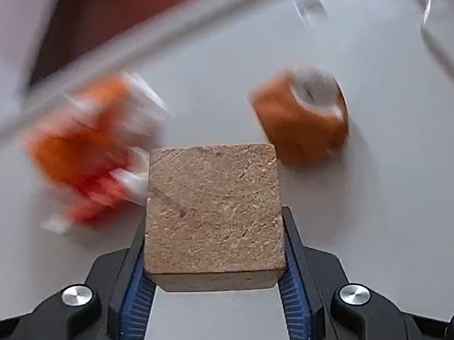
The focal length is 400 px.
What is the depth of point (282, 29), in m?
0.310
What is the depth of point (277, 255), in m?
0.088
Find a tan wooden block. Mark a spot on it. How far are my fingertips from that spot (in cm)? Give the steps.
Where the fingertips would meet: at (222, 235), depth ≈ 12.9 cm
Tan wooden block: at (212, 198), depth ≈ 9.7 cm
Ahead = object depth - fingertip depth = 9.7 - 12.9 = -3.2 cm
Right of the fingertips ≈ -0.3 cm
Down from the fingertips ≈ -1.9 cm
Total distance = √(ahead² + right² + down²) = √((-3.2)² + (-0.3)² + (-1.9)²) = 3.7 cm
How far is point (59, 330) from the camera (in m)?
0.062
